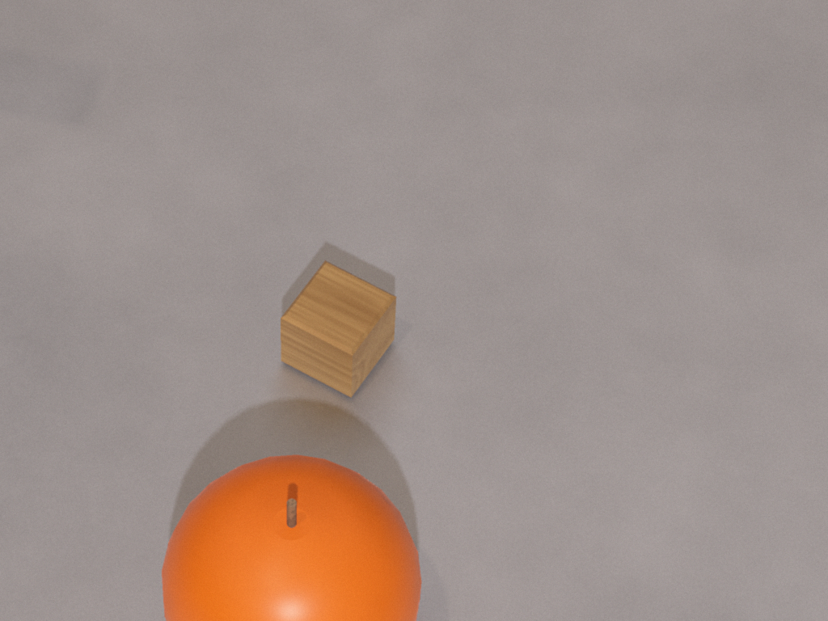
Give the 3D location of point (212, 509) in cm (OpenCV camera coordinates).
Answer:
(-5.2, 5.1, 70.4)

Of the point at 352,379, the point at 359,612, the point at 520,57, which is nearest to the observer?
the point at 359,612

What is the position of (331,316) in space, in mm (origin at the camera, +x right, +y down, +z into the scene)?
(-23, 2, 779)

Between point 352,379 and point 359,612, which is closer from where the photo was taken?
point 359,612

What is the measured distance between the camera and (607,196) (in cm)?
83.7

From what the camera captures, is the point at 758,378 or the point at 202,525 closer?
the point at 202,525

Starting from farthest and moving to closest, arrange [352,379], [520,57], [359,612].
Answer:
[520,57], [352,379], [359,612]

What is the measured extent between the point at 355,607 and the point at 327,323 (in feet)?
0.364

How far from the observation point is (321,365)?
30.95 inches

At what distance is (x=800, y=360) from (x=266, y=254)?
0.161 meters

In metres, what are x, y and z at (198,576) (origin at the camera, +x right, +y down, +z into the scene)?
(-0.054, 0.067, 0.697)

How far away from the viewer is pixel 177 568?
70.4cm

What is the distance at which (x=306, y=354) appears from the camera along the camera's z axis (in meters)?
0.786

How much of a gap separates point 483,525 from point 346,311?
0.072m

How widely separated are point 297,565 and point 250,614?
0.017 meters

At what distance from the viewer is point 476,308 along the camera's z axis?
2.662ft

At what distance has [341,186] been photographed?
32.89 inches

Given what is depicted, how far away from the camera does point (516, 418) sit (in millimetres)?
790

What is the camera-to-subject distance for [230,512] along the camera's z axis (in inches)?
27.55

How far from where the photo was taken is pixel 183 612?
2.298ft

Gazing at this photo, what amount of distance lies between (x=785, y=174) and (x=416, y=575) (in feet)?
0.676

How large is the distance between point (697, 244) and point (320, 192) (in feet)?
0.376
